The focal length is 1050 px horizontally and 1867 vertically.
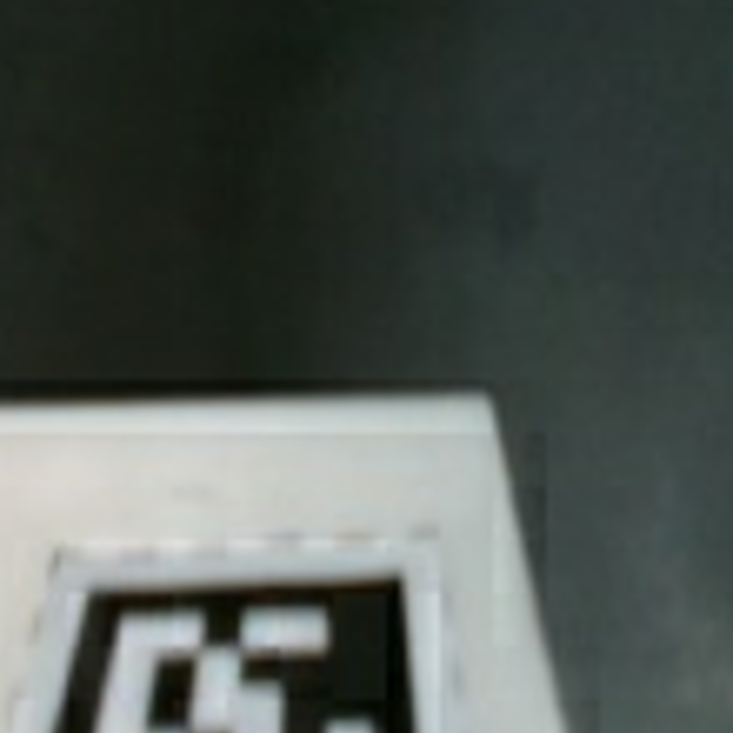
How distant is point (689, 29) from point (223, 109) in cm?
5.6

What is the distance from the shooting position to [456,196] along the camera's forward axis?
12.9cm

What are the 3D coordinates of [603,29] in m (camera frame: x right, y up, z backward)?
(0.028, 0.022, -0.125)

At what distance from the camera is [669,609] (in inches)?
5.51

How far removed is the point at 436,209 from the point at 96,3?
0.043 m

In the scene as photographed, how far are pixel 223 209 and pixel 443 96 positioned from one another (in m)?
0.028

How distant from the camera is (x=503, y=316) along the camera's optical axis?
13.2 cm

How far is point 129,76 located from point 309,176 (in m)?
0.023

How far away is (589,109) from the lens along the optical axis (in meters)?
0.127

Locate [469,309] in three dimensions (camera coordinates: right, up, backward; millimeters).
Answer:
(13, 4, -132)

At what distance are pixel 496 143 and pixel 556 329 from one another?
16mm

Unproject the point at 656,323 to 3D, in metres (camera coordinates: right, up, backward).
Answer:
(0.036, 0.003, -0.132)

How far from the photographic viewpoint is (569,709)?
143mm

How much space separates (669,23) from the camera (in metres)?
0.125

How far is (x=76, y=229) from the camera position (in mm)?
130

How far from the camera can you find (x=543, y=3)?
0.125m

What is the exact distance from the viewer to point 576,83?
4.98 inches
